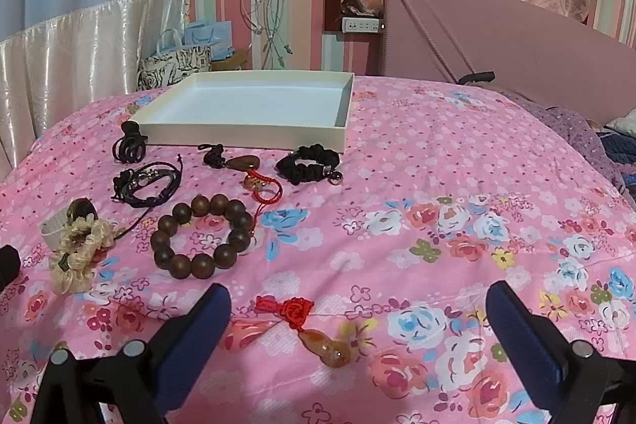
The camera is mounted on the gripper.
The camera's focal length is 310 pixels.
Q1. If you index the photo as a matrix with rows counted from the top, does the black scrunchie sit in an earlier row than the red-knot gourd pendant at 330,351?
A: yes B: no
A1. A

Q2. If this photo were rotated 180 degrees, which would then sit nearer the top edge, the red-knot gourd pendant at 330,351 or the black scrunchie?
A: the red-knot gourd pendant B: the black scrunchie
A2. A

